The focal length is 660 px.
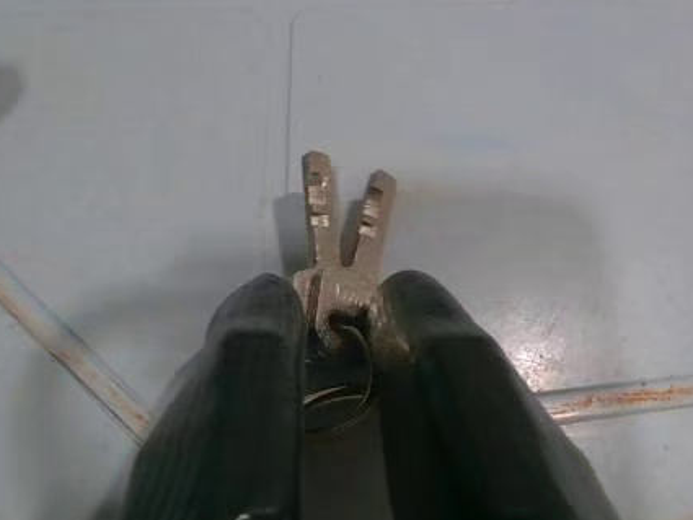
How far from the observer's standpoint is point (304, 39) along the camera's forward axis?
152mm

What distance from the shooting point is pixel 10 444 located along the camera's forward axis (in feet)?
0.308

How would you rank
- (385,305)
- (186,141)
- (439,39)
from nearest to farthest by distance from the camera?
(385,305) → (186,141) → (439,39)

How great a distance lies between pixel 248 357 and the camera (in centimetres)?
7.4

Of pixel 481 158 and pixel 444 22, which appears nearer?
pixel 481 158

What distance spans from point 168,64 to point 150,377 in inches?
2.89

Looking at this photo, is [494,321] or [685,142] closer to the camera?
[494,321]

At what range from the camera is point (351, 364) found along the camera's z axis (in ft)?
0.392

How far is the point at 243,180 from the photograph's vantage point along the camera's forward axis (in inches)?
4.92

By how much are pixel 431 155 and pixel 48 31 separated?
3.54 inches

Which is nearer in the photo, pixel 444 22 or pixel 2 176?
pixel 2 176

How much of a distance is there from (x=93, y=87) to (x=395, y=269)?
74mm

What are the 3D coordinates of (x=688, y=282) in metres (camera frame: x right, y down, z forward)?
(0.061, 0.004, 0.126)

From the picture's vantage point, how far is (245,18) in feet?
0.505

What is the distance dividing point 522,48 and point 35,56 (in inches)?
4.41

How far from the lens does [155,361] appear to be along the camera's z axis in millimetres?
103

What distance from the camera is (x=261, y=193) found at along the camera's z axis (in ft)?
0.406

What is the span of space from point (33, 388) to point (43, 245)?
1.09 inches

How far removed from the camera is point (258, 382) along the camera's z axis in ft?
0.226

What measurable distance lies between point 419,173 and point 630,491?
0.065 metres

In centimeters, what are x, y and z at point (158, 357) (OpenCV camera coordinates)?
(-3.0, 1.6, 10.3)

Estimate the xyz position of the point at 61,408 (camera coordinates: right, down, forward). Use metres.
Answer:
(-0.044, 0.023, 0.098)

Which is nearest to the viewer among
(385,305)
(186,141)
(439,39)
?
(385,305)
